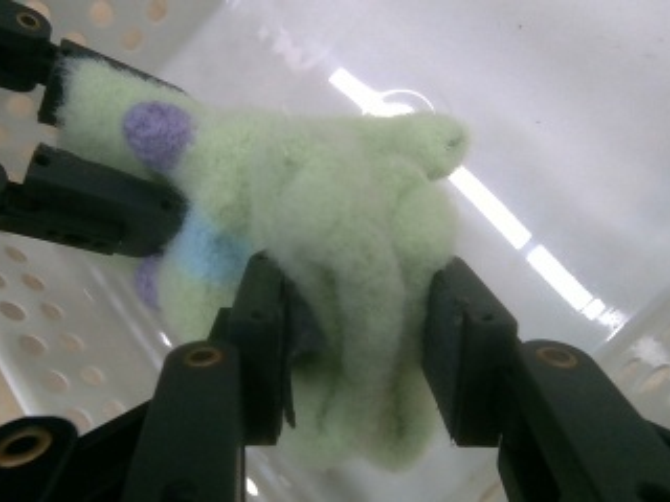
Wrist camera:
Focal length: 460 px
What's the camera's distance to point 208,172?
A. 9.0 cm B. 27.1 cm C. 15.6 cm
A. 9.0 cm
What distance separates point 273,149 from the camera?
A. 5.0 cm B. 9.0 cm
B. 9.0 cm
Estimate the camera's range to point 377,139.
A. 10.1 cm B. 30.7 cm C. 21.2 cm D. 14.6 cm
A. 10.1 cm
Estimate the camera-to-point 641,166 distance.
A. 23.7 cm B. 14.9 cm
B. 14.9 cm
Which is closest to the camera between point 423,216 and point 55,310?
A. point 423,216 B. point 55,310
A. point 423,216
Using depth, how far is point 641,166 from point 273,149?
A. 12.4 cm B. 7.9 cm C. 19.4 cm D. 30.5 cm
A. 12.4 cm
